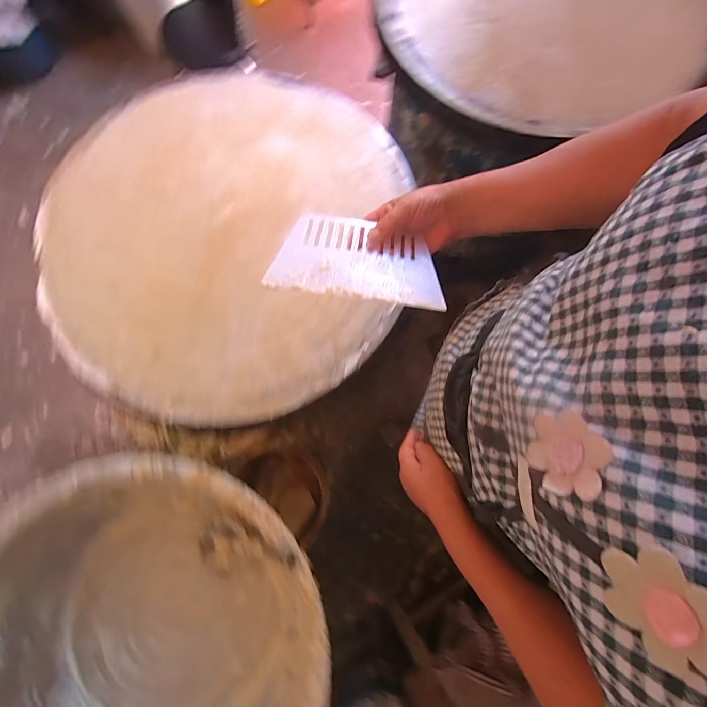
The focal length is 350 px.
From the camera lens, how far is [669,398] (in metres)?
0.150

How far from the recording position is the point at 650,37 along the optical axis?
626 mm

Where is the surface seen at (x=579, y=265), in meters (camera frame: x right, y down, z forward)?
(0.139, -0.054, 0.216)

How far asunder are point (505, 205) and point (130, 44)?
205.3 cm

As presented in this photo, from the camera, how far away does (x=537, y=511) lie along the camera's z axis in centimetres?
19.9

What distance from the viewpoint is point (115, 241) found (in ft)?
1.783

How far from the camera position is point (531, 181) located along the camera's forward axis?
0.349 m

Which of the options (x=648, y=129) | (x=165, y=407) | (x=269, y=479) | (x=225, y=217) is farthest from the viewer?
(x=269, y=479)

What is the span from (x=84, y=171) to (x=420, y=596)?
4.353 feet

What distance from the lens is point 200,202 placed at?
22.57 inches

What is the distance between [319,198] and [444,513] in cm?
50.0

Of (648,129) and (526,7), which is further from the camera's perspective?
(526,7)

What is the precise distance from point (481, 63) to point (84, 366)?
842 millimetres

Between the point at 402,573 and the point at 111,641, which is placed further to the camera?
the point at 402,573

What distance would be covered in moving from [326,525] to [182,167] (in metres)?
1.035

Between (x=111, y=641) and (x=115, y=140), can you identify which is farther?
(x=111, y=641)

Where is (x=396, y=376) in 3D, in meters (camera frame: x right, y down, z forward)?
(0.151, 0.081, 1.236)

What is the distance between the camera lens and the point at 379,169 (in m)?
0.609

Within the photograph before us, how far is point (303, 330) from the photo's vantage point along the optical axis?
0.541 metres

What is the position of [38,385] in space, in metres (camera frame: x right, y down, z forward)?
(-0.982, 0.101, 1.098)

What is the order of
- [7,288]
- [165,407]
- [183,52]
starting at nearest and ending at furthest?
1. [165,407]
2. [7,288]
3. [183,52]

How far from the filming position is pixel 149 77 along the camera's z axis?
165.8cm

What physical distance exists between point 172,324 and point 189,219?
0.565 feet
